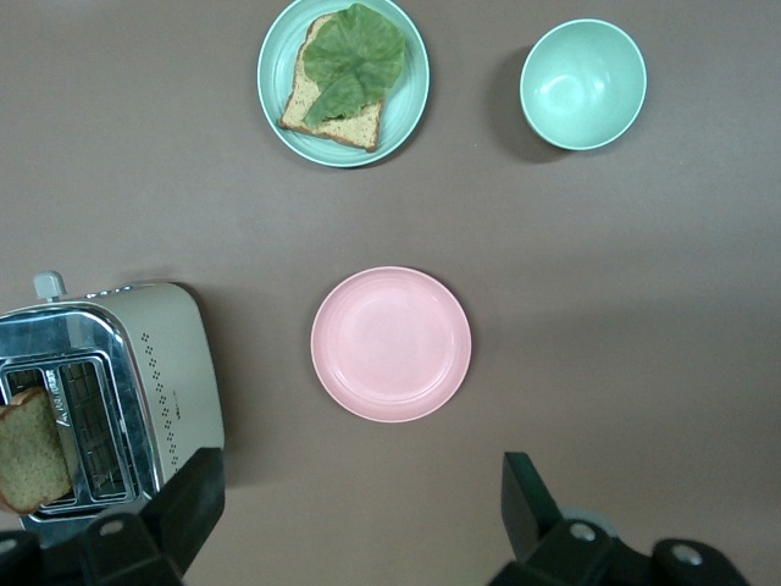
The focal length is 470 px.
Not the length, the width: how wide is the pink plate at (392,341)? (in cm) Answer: 20 centimeters
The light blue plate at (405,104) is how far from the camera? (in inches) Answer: 22 inches
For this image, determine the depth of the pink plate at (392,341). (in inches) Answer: 24 inches
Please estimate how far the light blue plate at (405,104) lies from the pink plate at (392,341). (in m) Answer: 0.29 meters
